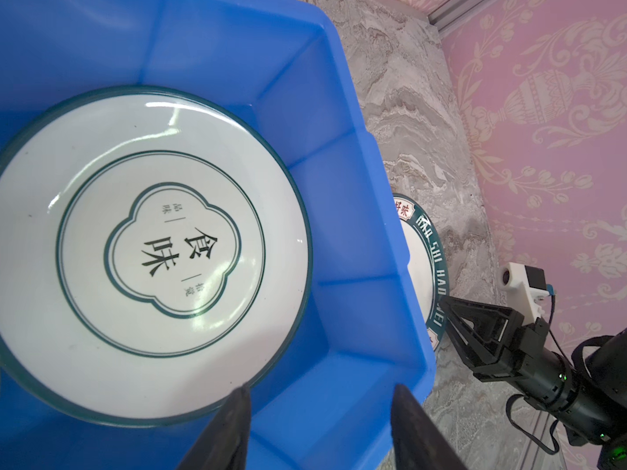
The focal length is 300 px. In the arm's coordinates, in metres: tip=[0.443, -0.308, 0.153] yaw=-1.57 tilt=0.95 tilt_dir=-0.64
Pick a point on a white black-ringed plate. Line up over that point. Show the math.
White black-ringed plate: pixel (139, 255)
Going straight down, the gripper lands at: (197, 361)
Offset right in the picture ≈ -0.036 m
Offset up in the picture ≈ 0.056 m
Picture right, in the arm's axes = (cos(yaw), sin(yaw)) = (cos(-1.57), sin(-1.57)) = (0.001, -1.000)
Picture up, in the arm's axes = (-sin(yaw), cos(yaw)) = (1.000, 0.001)
Move = offset right × picture right + offset up × picture up = -0.036 × (0.001, -1.000) + 0.056 × (1.000, 0.001) = (0.056, 0.036) m
New position = tip + move = (0.443, -0.308) + (0.056, 0.036) = (0.499, -0.272) m
Distance to move = √(0.056² + 0.036²) = 0.067 m
Lined up before moving (within 0.02 m)? 0.067 ≥ 0.02, so no
